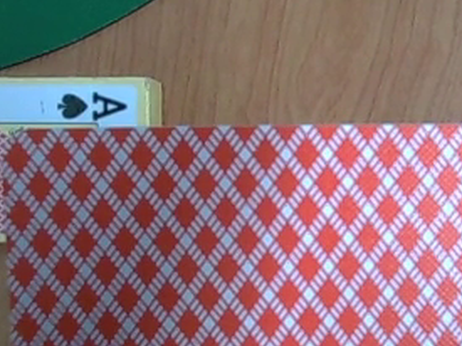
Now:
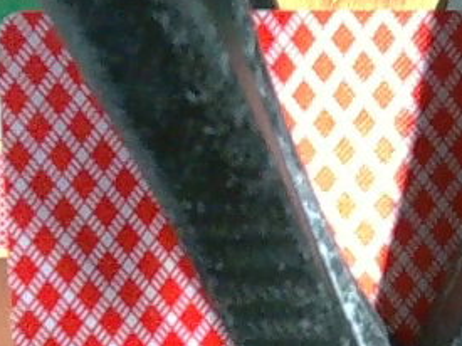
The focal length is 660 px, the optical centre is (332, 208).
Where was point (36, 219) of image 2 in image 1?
moved
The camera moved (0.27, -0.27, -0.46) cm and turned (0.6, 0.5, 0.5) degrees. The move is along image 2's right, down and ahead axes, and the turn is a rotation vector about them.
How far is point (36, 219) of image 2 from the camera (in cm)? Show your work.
Match in image 1: it moved, so can't triangulate
Depth ≈ 6.2 cm
